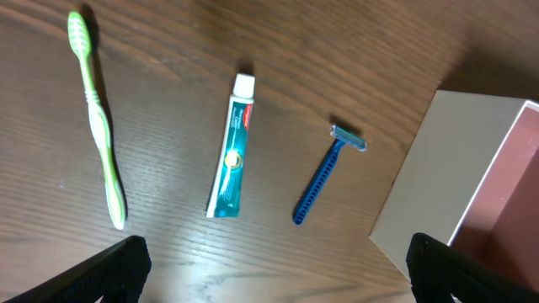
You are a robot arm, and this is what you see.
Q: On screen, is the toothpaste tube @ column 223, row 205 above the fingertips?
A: Yep.
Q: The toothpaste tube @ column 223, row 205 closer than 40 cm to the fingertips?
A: Yep.
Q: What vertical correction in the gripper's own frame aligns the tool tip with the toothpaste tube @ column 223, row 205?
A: Down by 9.6 cm.
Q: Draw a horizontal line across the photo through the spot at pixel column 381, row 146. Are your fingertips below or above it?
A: Below.
